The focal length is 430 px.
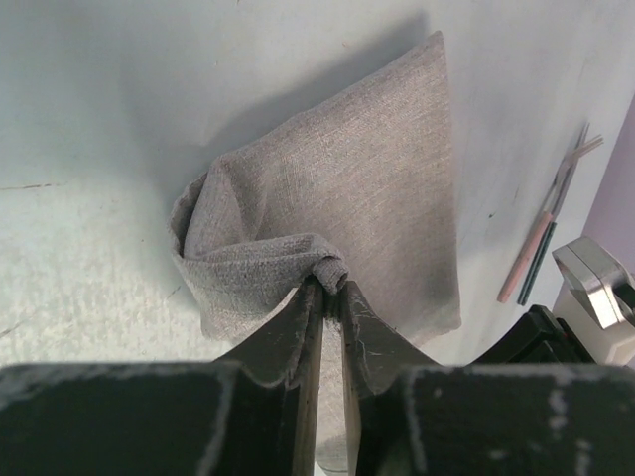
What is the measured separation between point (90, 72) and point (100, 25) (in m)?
0.01

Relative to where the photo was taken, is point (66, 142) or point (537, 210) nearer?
point (66, 142)

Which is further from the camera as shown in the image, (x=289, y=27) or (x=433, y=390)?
(x=289, y=27)

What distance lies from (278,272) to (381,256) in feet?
0.45

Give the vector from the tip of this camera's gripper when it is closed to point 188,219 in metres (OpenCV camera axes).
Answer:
(-0.055, -0.025, 0.016)

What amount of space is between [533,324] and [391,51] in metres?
0.19

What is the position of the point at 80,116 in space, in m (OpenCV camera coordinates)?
(-0.074, -0.038, 0.136)

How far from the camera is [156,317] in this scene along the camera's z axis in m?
0.18

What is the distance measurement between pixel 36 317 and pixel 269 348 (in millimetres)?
108

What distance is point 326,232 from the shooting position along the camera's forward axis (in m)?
0.22

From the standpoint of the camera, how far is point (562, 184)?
19.25 inches

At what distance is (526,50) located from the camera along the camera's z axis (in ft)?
1.04

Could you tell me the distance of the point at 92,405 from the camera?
0.03 meters

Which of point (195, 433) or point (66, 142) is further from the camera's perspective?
point (66, 142)

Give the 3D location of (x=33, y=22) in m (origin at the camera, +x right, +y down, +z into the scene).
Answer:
(-0.078, -0.060, 0.120)

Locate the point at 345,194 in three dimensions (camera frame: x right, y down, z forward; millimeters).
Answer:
(15, -22, 222)

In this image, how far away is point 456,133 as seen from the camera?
292 millimetres

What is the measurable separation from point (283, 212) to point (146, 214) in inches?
2.34

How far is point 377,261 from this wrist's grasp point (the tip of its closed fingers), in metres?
0.12

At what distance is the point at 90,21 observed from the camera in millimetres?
129

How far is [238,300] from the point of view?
148 millimetres

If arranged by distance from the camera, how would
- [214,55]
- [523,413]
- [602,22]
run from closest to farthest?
[523,413] < [214,55] < [602,22]

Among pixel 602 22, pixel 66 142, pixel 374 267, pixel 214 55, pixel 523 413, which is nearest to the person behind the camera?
pixel 523 413

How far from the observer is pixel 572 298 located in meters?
0.26

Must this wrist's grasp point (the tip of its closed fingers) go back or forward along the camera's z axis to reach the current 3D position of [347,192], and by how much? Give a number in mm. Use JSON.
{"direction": "forward", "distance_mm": 73}

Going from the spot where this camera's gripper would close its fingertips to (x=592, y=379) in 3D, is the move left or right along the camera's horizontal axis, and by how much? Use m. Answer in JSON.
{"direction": "right", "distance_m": 0.016}

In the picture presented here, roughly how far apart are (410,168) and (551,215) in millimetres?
313
